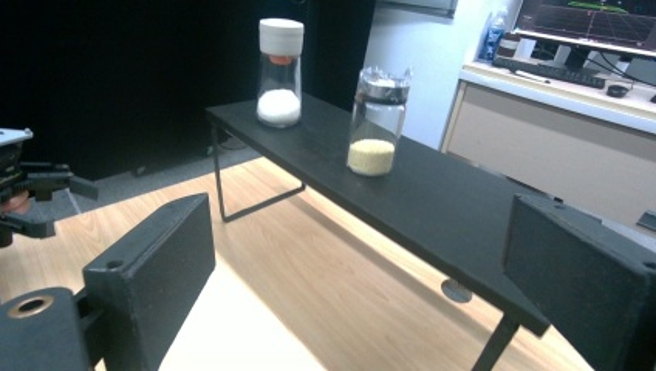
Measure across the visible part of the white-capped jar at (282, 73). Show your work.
Actual size ≈ 5.7 cm
Edge pixels: (260, 72), (300, 74)
Size in the image = √((300 − 260)² + (74 − 72)²) = 40 px
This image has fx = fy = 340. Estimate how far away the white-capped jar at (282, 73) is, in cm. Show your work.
Distance = focal length × actual size / size in the image = 340 × 5.7 / 40 = 48.5 cm
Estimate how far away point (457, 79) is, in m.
1.605
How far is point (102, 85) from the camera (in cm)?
132.2
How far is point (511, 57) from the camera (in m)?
1.703
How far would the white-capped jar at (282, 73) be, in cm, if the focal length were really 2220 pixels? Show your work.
Distance = focal length × actual size / size in the image = 2220 × 5.7 / 40 = 316.4 cm
